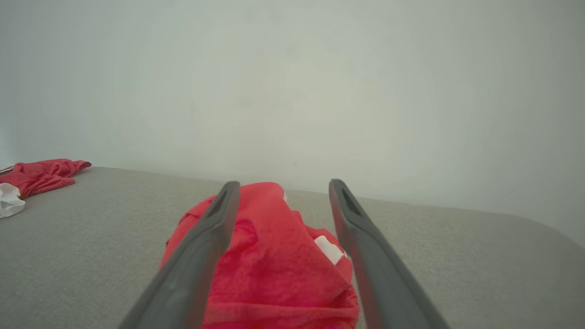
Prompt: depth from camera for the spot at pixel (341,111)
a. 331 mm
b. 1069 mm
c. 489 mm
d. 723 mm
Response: c.

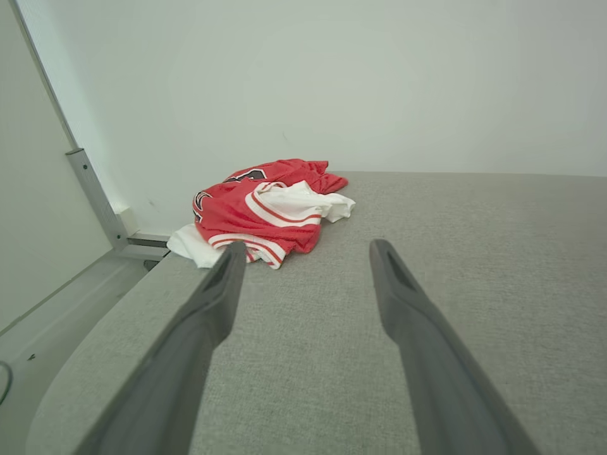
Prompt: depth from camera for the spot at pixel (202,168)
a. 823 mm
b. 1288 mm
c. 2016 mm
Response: a.

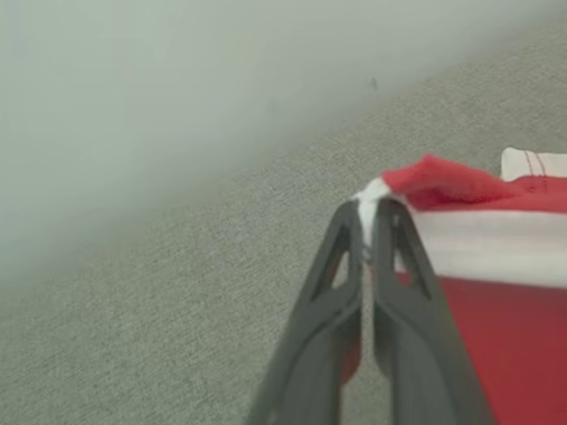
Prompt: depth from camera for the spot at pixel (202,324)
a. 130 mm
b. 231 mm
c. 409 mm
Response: b.

